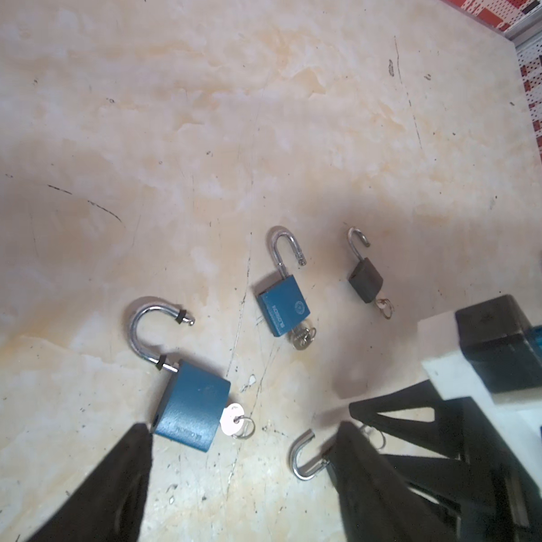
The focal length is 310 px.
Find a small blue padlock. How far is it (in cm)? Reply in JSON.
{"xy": [282, 301], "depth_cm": 24.2}
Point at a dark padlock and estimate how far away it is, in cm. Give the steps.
Pixel: (367, 281)
Opposite edges: (348, 231), (374, 302)
Span in pixels = sqrt((374 - 348)^2 + (302 - 231)^2) = 76 px
Real span ≈ 6.9 cm
Depth = focal length * real span / span in pixels = 310 * 6.9 / 76 = 28.1 cm
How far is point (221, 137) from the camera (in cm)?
25.7
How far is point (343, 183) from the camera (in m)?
0.312
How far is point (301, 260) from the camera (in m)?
0.270
